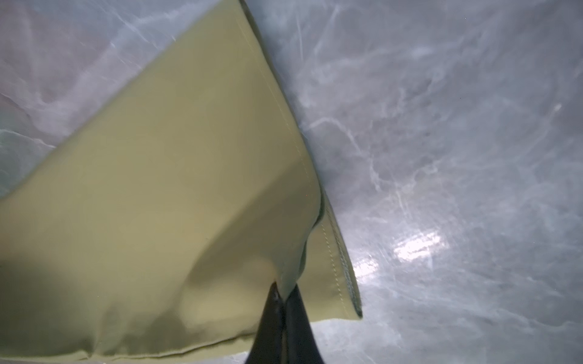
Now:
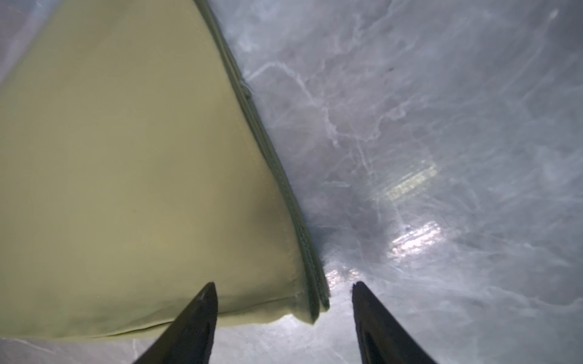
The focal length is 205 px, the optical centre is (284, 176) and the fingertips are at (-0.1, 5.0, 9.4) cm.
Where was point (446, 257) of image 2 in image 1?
[464, 284]
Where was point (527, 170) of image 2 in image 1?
[532, 221]
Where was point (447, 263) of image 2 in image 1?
[464, 289]
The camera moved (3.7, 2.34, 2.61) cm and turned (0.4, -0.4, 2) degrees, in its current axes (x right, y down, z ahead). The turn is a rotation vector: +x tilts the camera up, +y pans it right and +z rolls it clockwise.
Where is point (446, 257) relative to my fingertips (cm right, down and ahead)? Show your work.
In image 1: (464, 284)
Lens distortion: small
Corrected for the turn = (464, 284) rotated by (-0.4, 0.4, -2) degrees = (471, 280)
Shift in x = 471 - 446 = 25 px
Pixels from centre = 471 - 284 = 187 px
Depth = (focal length * move right - pixels from centre * move ahead) / shift = (205 * 3.7 - 187 * 2.61) / 25 = (758.5 - 488.07) / 25 = 270.43 / 25 = 10.8 cm
Right of the camera ≈ 8.6 cm
Down from the camera ≈ 4.1 cm
Offset = (right, down, depth) - fingertips = (8.6, 4.1, 10.8) - (-0.1, 5.0, 9.4) = (8.7, -0.9, 1.4) cm
If I closed now, would that point be between the fingertips? no
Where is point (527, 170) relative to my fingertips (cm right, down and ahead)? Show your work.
In image 1: (532, 221)
Lens distortion: small
Corrected for the turn = (532, 221) rotated by (-0.4, 0.4, -2) degrees = (537, 214)
Shift in y = 214 - 170 = 44 px
Pixels from centre = 214 - 176 = 38 px
Depth = (focal length * move down - pixels from centre * move ahead) / shift = (205 * 2.34 - 38 * 2.61) / 44 = (479.7 - 99.18) / 44 = 380.52 / 44 = 8.6 cm
Right of the camera = (x - centre x) * depth / focal length = (527 - 284) * 8.6 / 205 = 10.2 cm
Down from the camera = (y - centre y) * depth / focal length = (170 - 176) * 8.6 / 205 = -0.3 cm
Offset = (right, down, depth) - fingertips = (10.2, -0.3, 8.6) - (-0.1, 5.0, 9.4) = (10.3, -5.3, -0.8) cm
If I closed now, would that point be between the fingertips? no
